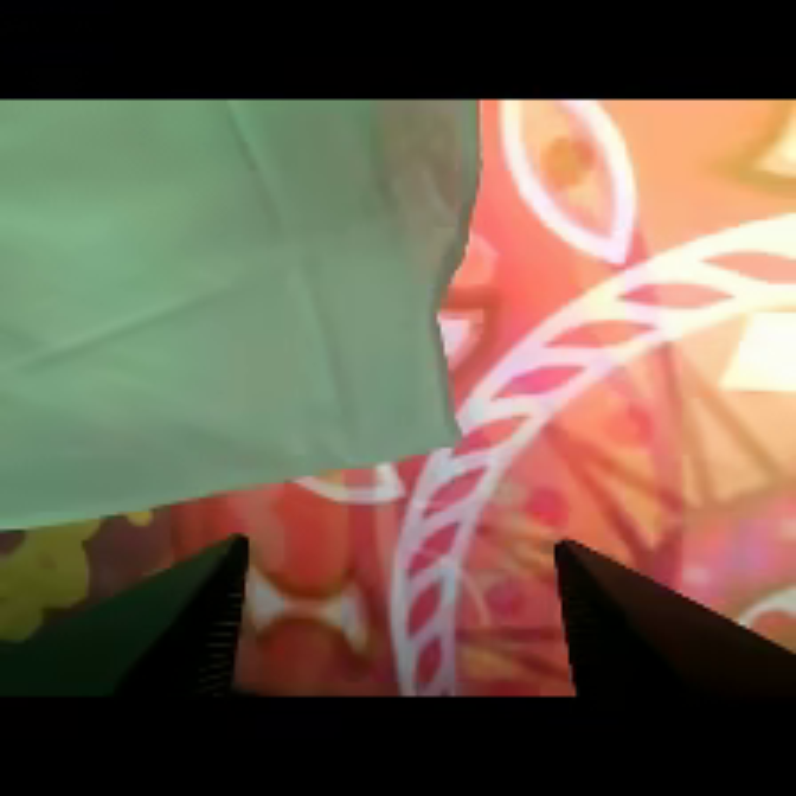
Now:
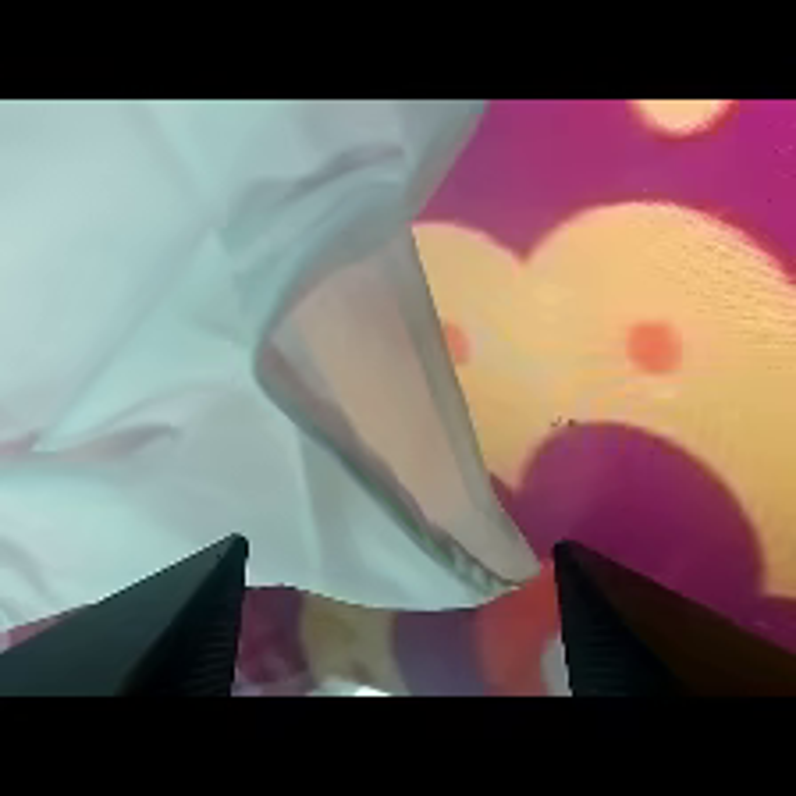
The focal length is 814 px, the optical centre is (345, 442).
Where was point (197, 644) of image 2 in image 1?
on the gripper
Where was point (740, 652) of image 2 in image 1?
on the gripper
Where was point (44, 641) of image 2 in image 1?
on the gripper
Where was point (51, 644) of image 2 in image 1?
on the gripper
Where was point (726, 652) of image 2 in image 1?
on the gripper
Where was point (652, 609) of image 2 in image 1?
on the gripper
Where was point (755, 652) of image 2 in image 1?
on the gripper
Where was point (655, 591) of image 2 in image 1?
on the gripper
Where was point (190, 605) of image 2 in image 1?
on the gripper
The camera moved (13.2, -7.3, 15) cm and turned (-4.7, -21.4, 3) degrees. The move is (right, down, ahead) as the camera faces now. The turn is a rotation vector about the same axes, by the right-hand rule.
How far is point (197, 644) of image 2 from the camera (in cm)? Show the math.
Match in image 1: it moves with the camera, so can't triangulate
Depth by eye ~ 13.7 cm
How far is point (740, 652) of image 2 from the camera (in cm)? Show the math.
Match in image 1: it moves with the camera, so can't triangulate
Depth by eye ~ 11.1 cm
